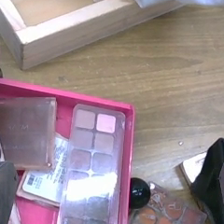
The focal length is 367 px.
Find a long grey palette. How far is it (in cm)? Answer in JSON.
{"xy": [89, 177], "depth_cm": 33.9}
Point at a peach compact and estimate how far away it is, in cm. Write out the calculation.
Pixel: (23, 131)
Endpoints: (21, 97), (21, 169)
Span in the image = 169 - 97 = 72 px
True span ≈ 6.8 cm
Distance from the camera = focal length * true span / span in the image = 367 * 6.8 / 72 = 34.7 cm
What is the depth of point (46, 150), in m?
0.330
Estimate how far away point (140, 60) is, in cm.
43.5
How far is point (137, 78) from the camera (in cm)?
42.6
